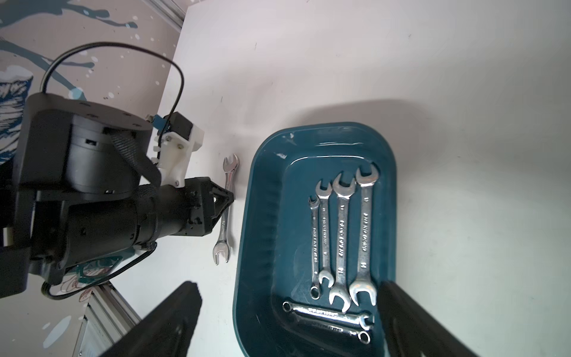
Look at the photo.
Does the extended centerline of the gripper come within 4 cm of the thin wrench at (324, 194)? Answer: No.
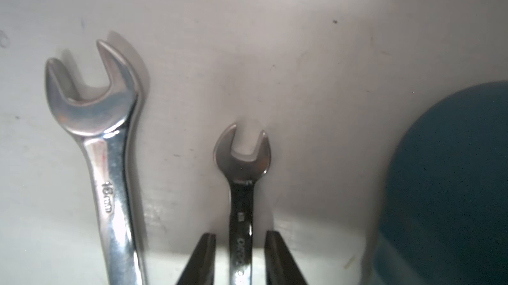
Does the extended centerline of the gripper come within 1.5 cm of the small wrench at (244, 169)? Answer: No.
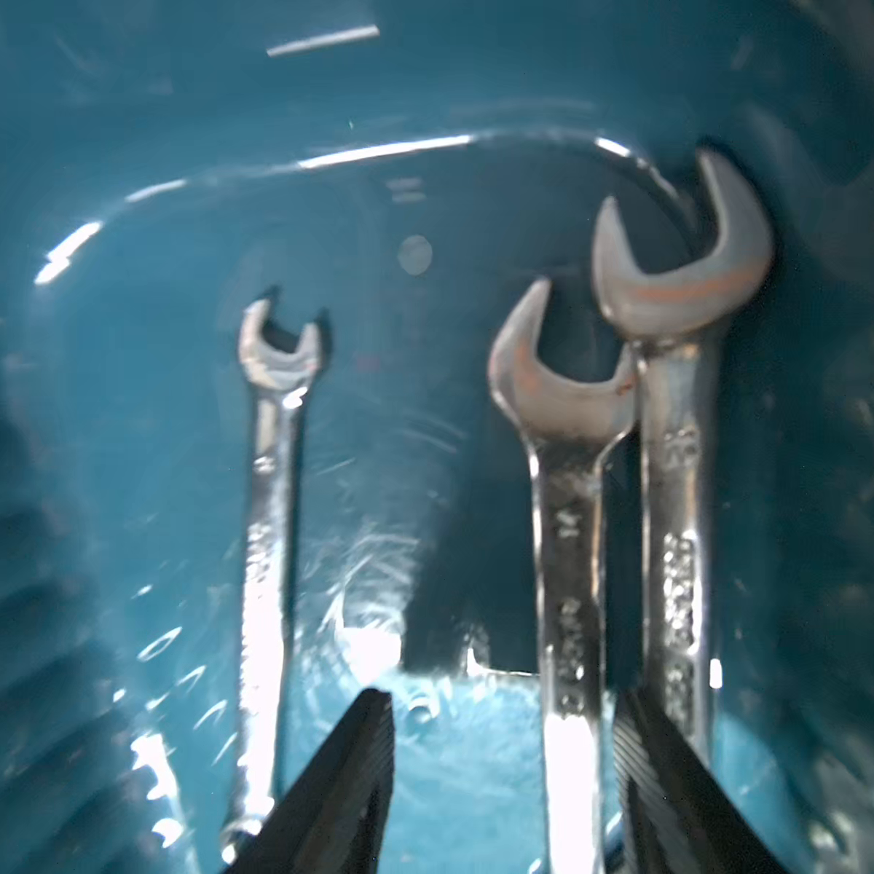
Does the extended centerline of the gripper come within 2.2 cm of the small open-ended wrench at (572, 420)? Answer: No.
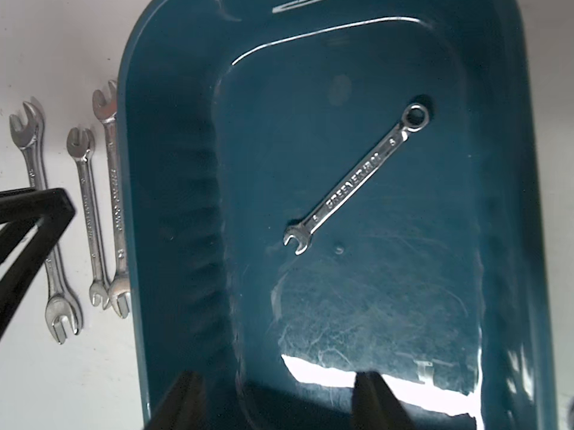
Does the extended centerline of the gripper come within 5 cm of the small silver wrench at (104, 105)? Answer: No.
